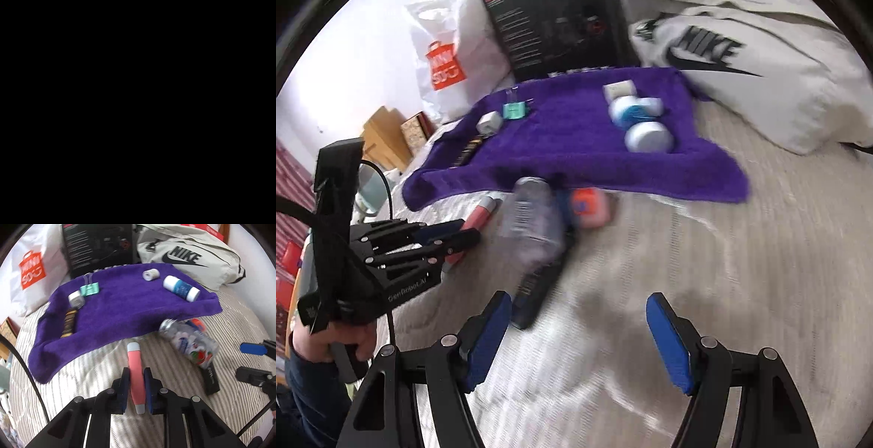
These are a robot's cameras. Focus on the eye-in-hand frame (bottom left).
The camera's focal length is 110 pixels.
<question>Let me know whether the blue-and-white bottle at column 181, row 289 is farther from the camera than 8 centimeters. (yes/no)</question>
<answer>yes</answer>
<question>Depth to the small white plug at column 76, row 299, please. (in cm) Reply in plain English.</question>
<answer>Roughly 17.1 centimeters from the viewpoint.</answer>
<question>Which is nearer in depth, the pink tube at column 136, row 375 or the dark tube at column 69, row 323? Reply in plain English.</question>
<answer>Looks like the pink tube.</answer>
<question>Depth estimate for the orange tin at column 197, row 324, please. (in cm) Reply in plain English.</question>
<answer>It's about 14.5 centimeters away.</answer>
<question>The pink tube at column 136, row 375 to the small white plug at column 76, row 299, how far? (in cm) Reply in plain English.</question>
<answer>I get 18.1 centimeters.</answer>
<question>how far between the blue-and-white bottle at column 181, row 289 and the purple towel at column 120, row 310
(in cm) Reply in plain English.</question>
<answer>Best guess: 13.0 centimeters.</answer>
<question>How much further from the lens than the purple towel at column 120, row 310 is the spot at column 169, row 267? (in cm) Reply in plain English.</question>
<answer>Just about 6.4 centimeters.</answer>
<question>The green binder clip at column 90, row 290 or the striped bedspread at column 153, row 430: which one is nearer the camera? Reply in plain English.</question>
<answer>It looks like the striped bedspread is nearer.</answer>
